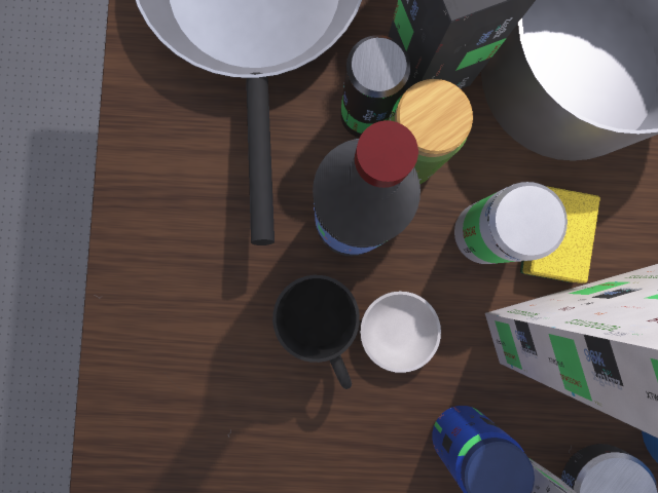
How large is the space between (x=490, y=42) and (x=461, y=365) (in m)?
0.315

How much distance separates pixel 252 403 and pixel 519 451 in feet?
0.858

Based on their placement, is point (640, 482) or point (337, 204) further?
point (640, 482)

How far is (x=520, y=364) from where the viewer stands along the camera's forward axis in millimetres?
481

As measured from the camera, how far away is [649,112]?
1.839 ft

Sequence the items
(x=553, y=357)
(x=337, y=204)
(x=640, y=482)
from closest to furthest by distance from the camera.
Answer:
(x=337, y=204) → (x=553, y=357) → (x=640, y=482)

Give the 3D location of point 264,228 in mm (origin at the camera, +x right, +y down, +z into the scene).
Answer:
(-59, -16, 478)

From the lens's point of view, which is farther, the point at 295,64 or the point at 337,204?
the point at 295,64

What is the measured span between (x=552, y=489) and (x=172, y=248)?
0.418 meters

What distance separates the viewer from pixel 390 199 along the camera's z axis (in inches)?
12.54

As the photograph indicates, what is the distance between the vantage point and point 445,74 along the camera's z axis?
19.29 inches

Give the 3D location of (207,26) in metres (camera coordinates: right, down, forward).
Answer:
(-0.131, -0.237, 0.560)

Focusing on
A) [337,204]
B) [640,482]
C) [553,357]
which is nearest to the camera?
[337,204]

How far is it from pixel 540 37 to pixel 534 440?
1.407ft

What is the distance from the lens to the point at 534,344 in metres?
0.435

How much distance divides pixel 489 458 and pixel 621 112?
1.284 feet

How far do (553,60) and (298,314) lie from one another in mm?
387

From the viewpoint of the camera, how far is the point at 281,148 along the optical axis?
557 mm

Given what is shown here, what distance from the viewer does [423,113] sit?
0.416 metres

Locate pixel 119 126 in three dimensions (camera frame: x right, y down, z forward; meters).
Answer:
(-0.223, -0.128, 0.555)

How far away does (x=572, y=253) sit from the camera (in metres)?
0.524

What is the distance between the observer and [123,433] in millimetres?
536
